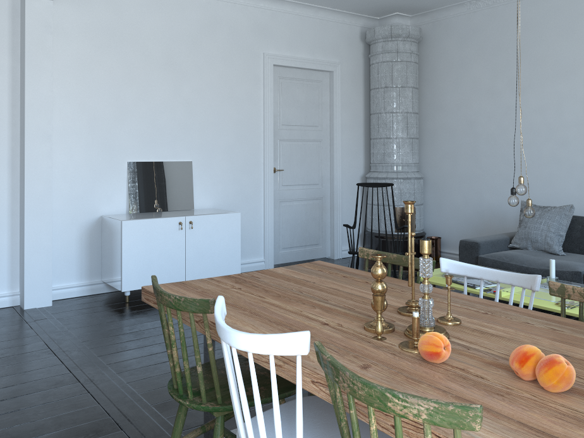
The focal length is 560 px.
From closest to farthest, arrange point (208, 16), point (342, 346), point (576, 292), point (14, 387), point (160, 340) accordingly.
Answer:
1. point (342, 346)
2. point (576, 292)
3. point (14, 387)
4. point (160, 340)
5. point (208, 16)

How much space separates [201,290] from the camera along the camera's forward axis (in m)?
2.43

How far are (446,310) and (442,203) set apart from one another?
5.06 metres

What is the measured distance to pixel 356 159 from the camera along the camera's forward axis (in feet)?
23.6

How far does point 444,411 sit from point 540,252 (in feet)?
15.2

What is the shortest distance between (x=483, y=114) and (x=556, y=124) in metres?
0.88

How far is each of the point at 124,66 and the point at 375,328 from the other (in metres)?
4.29

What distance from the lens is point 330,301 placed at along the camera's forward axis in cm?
227

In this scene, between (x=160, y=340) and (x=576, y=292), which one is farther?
(x=160, y=340)

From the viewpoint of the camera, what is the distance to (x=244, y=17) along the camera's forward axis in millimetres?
5997

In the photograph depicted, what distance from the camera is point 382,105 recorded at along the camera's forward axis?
6806 millimetres

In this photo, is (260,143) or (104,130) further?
(260,143)

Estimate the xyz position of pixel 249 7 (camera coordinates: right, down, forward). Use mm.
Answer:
(-479, -2366, 6018)

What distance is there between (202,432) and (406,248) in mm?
4915

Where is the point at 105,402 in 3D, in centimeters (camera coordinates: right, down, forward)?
(-98, 95, 304)

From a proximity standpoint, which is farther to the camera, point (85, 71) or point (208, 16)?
point (208, 16)

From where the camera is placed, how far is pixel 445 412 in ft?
3.62

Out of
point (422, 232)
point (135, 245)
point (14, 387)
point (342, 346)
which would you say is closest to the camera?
point (342, 346)

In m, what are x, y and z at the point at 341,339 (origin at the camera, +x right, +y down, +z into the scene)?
(0.15, 0.37, 1.80)

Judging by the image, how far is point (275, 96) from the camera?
6.41 meters

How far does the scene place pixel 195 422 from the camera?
283 cm

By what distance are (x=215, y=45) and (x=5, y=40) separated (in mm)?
2075

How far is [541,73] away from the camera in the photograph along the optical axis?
579 cm
